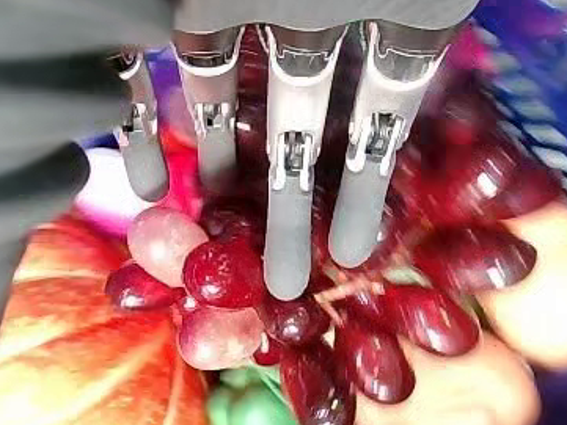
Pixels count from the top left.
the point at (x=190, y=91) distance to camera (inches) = 5.5
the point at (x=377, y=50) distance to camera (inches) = 4.1
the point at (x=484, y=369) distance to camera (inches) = 9.9
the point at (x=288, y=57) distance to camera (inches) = 4.0
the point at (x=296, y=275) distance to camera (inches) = 5.3
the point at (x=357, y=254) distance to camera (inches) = 5.6
